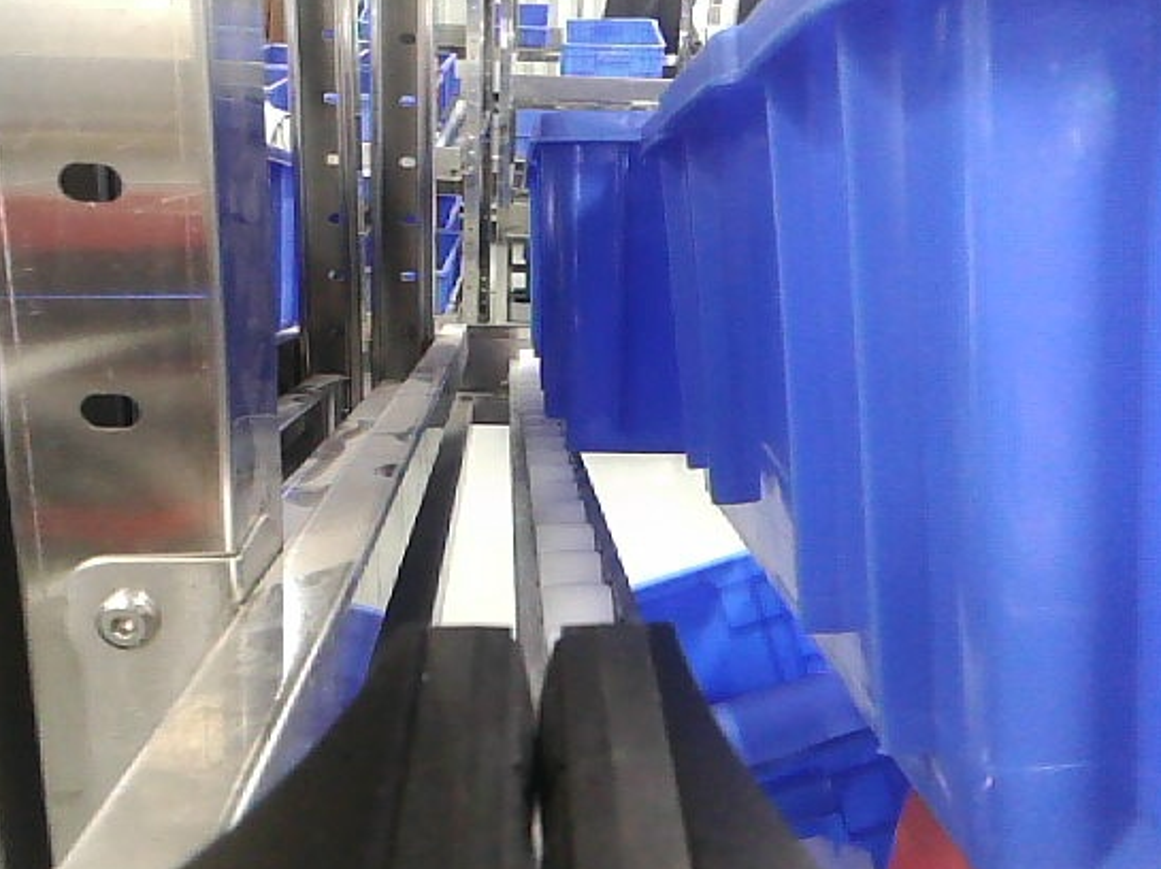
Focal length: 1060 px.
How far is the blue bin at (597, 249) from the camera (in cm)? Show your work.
Real size ≈ 17.6 cm
Edges: (587, 112), (613, 449)
Size in pixels = √((613 − 587)² + (449 − 112)²) = 338 px
Distance from the camera = focal length × real size / size in pixels = 1060 × 17.6 / 338 = 55.2 cm
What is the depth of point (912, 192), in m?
0.184
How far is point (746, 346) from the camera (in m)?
0.329
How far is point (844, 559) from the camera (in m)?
0.237
